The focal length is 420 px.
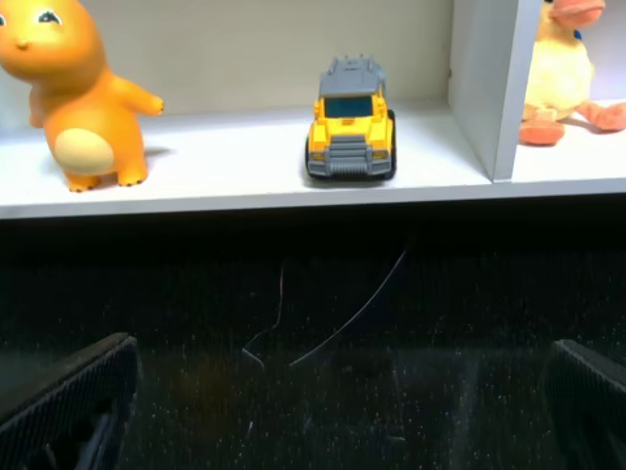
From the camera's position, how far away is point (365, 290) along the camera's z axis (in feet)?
1.142

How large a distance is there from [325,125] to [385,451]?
201mm

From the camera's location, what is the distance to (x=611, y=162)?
29.0 centimetres

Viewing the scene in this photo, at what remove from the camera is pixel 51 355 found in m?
0.318

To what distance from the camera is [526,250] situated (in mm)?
374

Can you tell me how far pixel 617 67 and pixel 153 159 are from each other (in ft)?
1.418

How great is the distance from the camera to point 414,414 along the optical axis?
25.1 centimetres

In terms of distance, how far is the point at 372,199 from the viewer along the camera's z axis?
29.2 centimetres

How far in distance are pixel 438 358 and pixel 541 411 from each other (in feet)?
0.217

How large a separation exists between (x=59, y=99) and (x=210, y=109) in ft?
0.644

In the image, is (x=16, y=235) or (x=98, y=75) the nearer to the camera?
(x=98, y=75)

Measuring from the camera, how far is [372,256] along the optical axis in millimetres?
386

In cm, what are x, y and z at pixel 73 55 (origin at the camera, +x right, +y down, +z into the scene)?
(-15.2, -11.4, 26.8)

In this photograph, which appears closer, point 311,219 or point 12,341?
point 12,341

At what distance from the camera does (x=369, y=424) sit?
24.7 centimetres

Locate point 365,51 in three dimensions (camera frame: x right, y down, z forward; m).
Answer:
(0.054, -0.186, 0.427)

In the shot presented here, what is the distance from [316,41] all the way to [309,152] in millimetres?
203

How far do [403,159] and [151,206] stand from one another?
19.2cm

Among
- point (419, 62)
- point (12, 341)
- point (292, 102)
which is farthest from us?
point (292, 102)

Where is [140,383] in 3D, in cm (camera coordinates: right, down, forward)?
(-11.8, 10.1, 28.8)

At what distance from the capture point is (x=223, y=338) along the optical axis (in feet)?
1.041

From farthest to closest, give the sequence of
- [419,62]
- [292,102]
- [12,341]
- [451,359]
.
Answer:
1. [292,102]
2. [419,62]
3. [12,341]
4. [451,359]

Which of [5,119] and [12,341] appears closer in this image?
[12,341]
